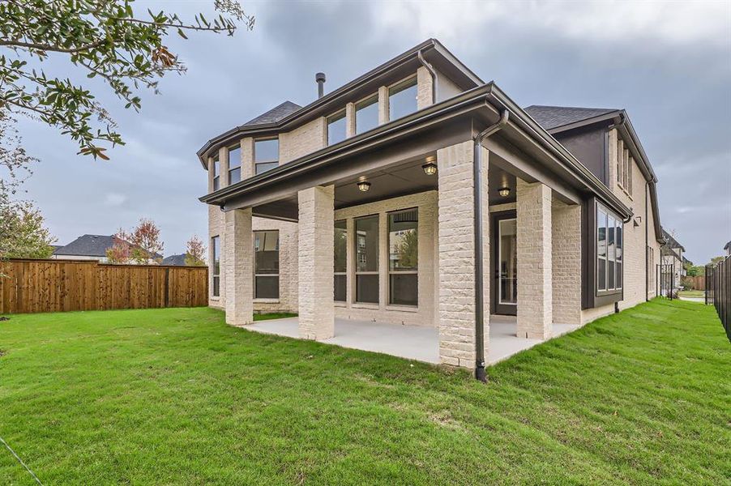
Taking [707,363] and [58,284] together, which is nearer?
[707,363]

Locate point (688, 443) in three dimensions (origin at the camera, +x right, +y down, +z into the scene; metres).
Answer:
(2.83, 1.76, 3.05)

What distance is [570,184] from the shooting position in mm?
7184

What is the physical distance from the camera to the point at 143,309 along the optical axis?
1402 centimetres

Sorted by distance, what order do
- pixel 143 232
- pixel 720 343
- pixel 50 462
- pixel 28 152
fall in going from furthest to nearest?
pixel 143 232, pixel 720 343, pixel 28 152, pixel 50 462

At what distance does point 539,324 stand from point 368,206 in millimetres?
4838

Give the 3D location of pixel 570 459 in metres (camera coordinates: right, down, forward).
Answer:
(1.62, 1.72, 2.76)

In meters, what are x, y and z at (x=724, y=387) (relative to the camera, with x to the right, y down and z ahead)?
(4.40, 1.77, 4.27)

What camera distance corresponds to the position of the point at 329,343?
6.18 metres

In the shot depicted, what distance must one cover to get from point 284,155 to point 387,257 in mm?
5206

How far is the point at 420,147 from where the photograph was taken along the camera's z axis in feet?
16.1

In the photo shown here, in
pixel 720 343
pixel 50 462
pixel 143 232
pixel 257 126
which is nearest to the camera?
pixel 50 462

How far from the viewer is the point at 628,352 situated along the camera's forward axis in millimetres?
5777

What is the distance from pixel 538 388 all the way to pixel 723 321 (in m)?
7.85

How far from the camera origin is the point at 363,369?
4828mm

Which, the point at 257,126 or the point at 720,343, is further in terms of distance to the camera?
the point at 257,126

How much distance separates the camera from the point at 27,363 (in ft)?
17.5

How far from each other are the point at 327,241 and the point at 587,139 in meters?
8.27

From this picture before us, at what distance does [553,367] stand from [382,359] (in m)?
2.38

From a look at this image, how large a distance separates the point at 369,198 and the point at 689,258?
61.8m

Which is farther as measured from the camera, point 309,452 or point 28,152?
point 28,152

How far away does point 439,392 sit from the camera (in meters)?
3.96

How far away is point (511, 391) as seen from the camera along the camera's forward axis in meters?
4.01
